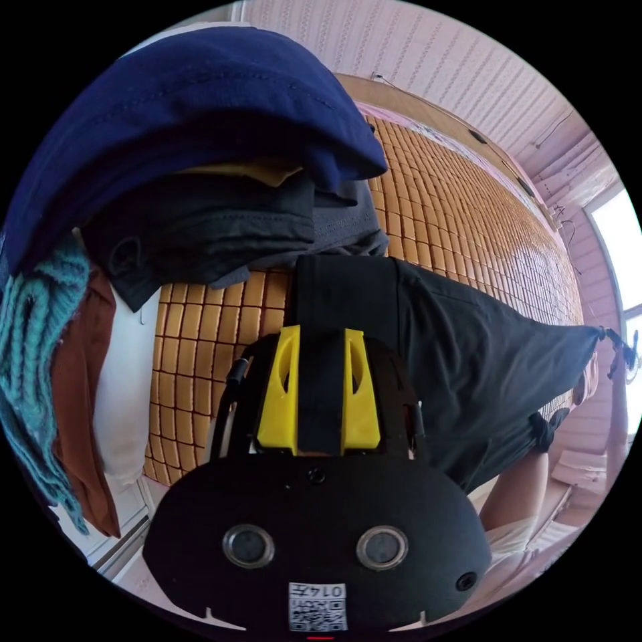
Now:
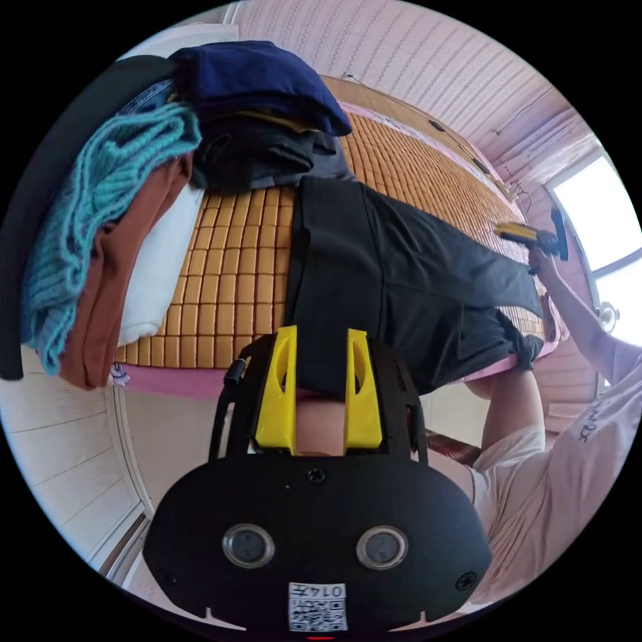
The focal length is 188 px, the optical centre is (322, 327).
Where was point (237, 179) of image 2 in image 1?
[188, 279]
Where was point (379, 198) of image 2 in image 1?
[420, 285]
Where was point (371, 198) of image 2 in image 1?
[408, 285]
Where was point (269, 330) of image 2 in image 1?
hidden
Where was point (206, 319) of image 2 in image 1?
[185, 458]
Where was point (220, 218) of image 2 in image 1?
[185, 324]
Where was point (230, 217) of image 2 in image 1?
[197, 325]
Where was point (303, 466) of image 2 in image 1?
on the gripper
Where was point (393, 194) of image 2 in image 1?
[439, 261]
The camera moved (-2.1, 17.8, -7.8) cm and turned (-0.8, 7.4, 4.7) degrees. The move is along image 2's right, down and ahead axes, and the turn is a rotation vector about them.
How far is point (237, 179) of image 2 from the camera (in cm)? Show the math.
Same point in image 1: (188, 279)
Lens distortion: too large to triangulate
Depth ≈ 20.4 cm
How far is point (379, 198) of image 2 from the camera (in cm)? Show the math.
Same point in image 1: (420, 285)
Lens distortion: too large to triangulate
Depth ≈ 29.1 cm
